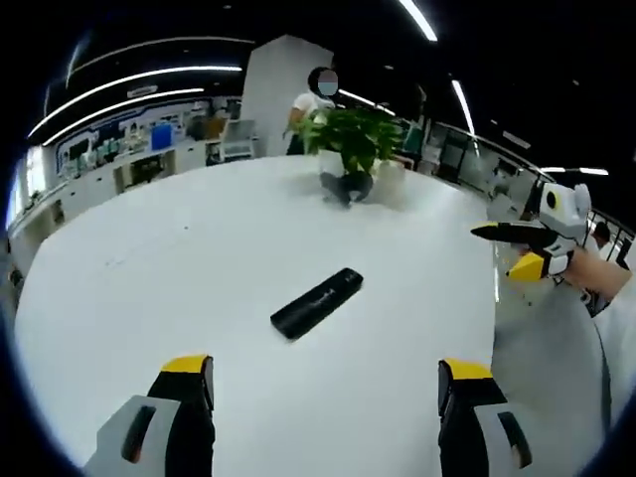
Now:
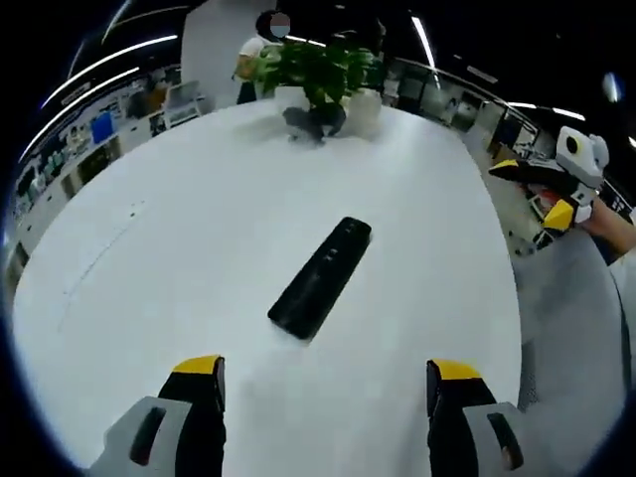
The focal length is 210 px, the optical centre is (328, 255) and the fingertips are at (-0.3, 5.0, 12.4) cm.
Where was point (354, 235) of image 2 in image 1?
[350, 283]
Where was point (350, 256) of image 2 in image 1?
[340, 296]
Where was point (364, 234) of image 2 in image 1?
[357, 282]
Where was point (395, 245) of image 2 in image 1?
[381, 293]
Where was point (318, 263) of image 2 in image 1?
[316, 295]
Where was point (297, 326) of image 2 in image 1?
[288, 329]
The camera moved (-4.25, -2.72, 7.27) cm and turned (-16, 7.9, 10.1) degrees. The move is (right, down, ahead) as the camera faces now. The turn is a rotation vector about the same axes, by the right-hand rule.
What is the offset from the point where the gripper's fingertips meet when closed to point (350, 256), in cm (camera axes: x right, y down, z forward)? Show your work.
Same point in image 1: (340, 296)
Lens distortion: small
Corrected for the turn = (340, 296) rotated by (16, -7.9, -10.1) degrees = (313, 237)
Disparity in x = 313 − 350 = -37 px
Pixels from centre = 313 − 328 = -15 px
Depth = (focal length × move right − pixels from centre × move ahead) / disparity = (210 × (-4.25) − (-15) × 7.27) / (-37) = (-892.5 − (-109.05)) / (-37) = -783.45 / (-37) = 21.2 cm
Right of the camera = (x − centre x) × depth / focal length = (350 − 328) × 21.2 / 210 = 2.2 cm
Down from the camera = (y − centre y) × depth / focal length = (256 − 255) × 21.2 / 210 = 0.1 cm
Offset = (right, down, depth) − fingertips = (2.2, 0.1, 21.2) − (-0.3, 5.0, 12.4) = (2.5, -4.9, 8.8) cm
Would the fingertips close on that exact spot? no
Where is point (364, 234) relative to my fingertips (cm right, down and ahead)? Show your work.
Same point in image 1: (357, 282)
Lens distortion: small
Corrected for the turn = (357, 282) rotated by (16, -7.9, -10.1) degrees = (327, 220)
Disparity in x = 327 − 364 = -37 px
Pixels from centre = 327 − 328 = -1 px
Depth = (focal length × move right − pixels from centre × move ahead) / disparity = (210 × (-4.25) − (-1) × 7.27) / (-37) = (-892.5 − (-7.27)) / (-37) = -885.23 / (-37) = 23.9 cm
Right of the camera = (x − centre x) × depth / focal length = (364 − 328) × 23.9 / 210 = 4.1 cm
Down from the camera = (y − centre y) × depth / focal length = (234 − 255) × 23.9 / 210 = -2.4 cm
Offset = (right, down, depth) − fingertips = (4.1, -2.4, 23.9) − (-0.3, 5.0, 12.4) = (4.4, -7.4, 11.5) cm
Would the fingertips close on that exact spot? no
